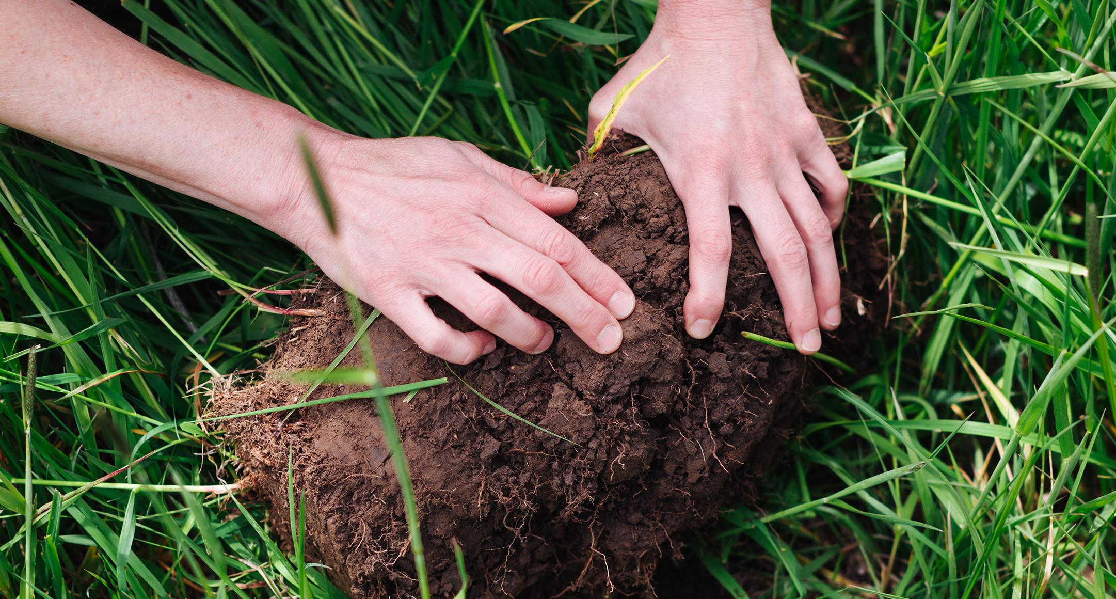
From where the picture was taken, the clump of earth at x=607, y=413 is about 32 centimeters away.
The estimated length of the clump of earth at x=607, y=413 is 29 centimeters.
